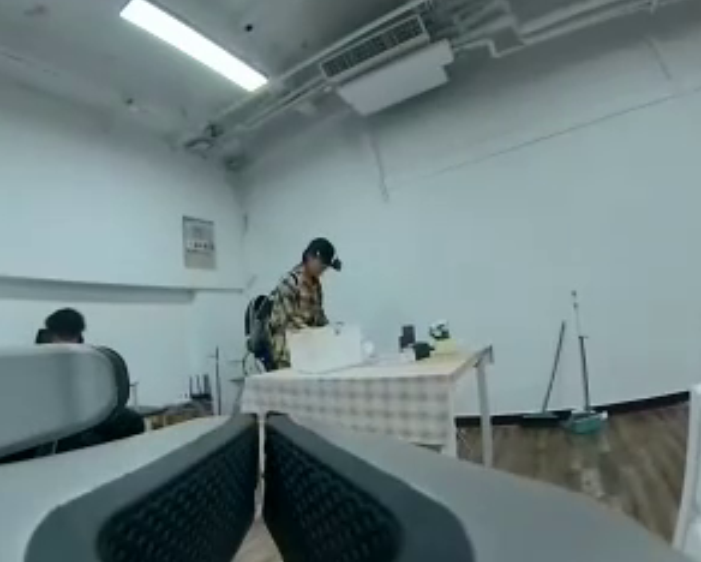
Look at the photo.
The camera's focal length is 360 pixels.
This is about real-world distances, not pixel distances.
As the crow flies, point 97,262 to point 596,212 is 4.0 meters.
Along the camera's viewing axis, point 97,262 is 2.5 meters out.
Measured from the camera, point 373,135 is 3.5 meters away.
